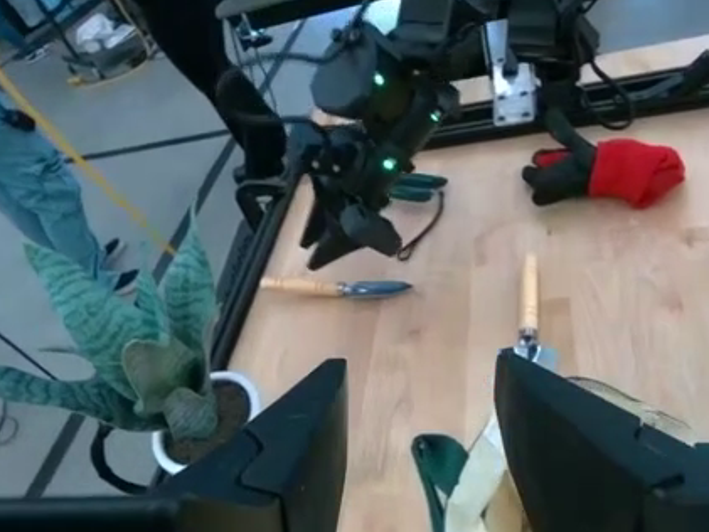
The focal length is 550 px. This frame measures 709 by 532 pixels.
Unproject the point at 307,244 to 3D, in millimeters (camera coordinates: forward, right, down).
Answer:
(600, -51, -23)

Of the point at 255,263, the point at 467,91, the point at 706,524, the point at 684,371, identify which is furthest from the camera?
the point at 467,91

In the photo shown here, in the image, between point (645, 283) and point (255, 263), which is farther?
point (255, 263)

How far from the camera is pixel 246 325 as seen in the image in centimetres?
61.5

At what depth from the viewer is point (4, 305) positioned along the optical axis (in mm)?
2534

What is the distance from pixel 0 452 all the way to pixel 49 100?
367.8 centimetres

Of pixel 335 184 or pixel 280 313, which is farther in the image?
pixel 280 313

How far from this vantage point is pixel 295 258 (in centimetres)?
67.8

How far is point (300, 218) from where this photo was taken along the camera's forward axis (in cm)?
73.4

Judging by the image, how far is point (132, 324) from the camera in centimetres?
41.0

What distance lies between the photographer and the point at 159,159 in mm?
3195

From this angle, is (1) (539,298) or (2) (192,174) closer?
(1) (539,298)

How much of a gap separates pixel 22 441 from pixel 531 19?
2012 mm

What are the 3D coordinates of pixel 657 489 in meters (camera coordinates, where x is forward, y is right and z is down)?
(0.056, 0.032, 0.024)

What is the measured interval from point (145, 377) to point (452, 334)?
0.964 ft

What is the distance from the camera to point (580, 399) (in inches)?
3.20

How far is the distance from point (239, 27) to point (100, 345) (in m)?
0.90

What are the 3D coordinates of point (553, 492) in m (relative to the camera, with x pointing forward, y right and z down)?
(0.079, 0.030, 0.034)

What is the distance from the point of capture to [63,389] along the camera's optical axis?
0.36 meters

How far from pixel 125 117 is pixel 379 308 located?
12.371 ft

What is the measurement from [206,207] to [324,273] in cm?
210.4

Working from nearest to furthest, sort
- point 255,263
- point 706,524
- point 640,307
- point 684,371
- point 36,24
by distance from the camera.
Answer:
point 706,524 < point 684,371 < point 640,307 < point 255,263 < point 36,24

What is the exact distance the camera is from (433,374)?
495 mm
